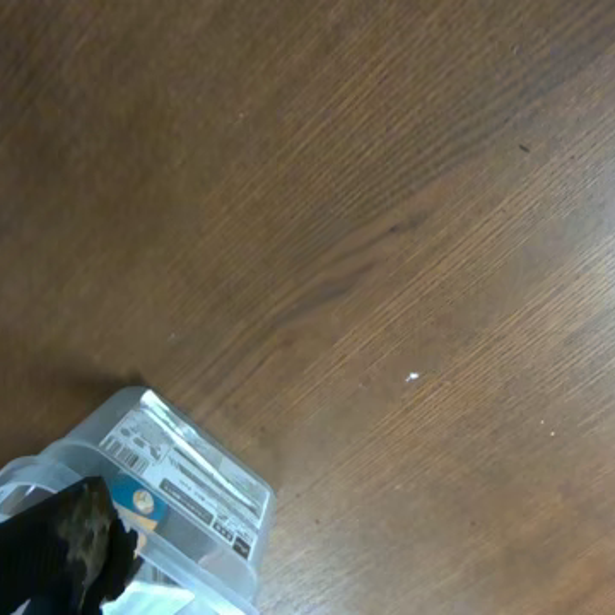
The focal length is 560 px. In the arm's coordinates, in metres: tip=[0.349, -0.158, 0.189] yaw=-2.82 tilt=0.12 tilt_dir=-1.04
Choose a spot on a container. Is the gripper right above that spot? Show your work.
Container: pixel (193, 501)
Where the gripper would land: (393, 256)
Gap right in the picture ≈ -0.096 m
Gap up in the picture ≈ -0.111 m
Picture right, in the arm's axes = (cos(yaw), sin(yaw)) = (cos(-2.82), sin(-2.82)) = (-0.949, -0.316)
Picture up, in the arm's axes = (-sin(yaw), cos(yaw)) = (0.316, -0.949)
Move = gap right × picture right + gap up × picture up = -0.096 × (-0.949, -0.316) + (-0.111) × (0.316, -0.949) = (0.056, 0.136) m
New position = tip + move = (0.349, -0.158) + (0.056, 0.136) = (0.405, -0.022) m
Length of the move = √(0.056² + 0.136²) = 0.147 m
Lined up (within 0.02 m)? 0.147 ≥ 0.02, so no
